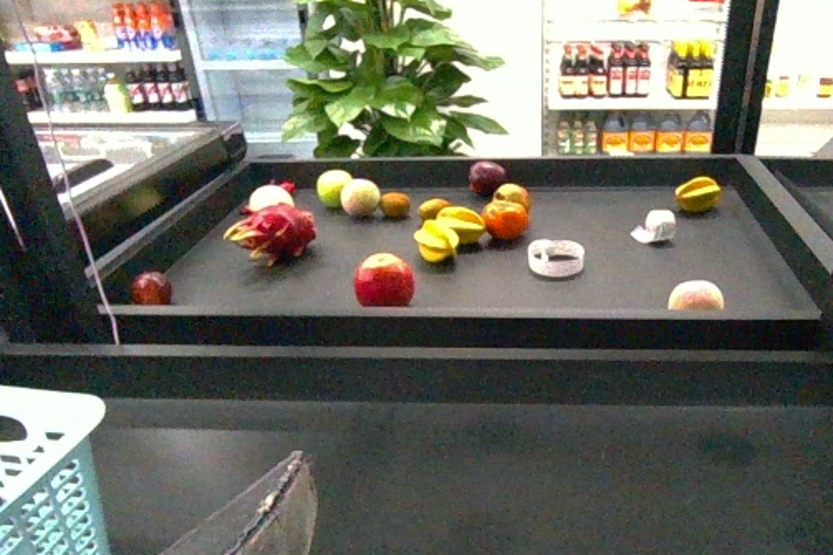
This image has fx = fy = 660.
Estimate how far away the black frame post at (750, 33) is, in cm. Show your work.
True size ≈ 11.7 cm
Opposite edges: (727, 30), (773, 37)
Size in the image = √((773 - 727)² + (37 - 30)²) = 47 px
Distance from the camera = focal length × true size / size in the image = 660 × 11.7 / 47 = 164.3 cm
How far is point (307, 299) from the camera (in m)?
1.078
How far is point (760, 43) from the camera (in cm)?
168.4
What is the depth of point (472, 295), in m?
1.074
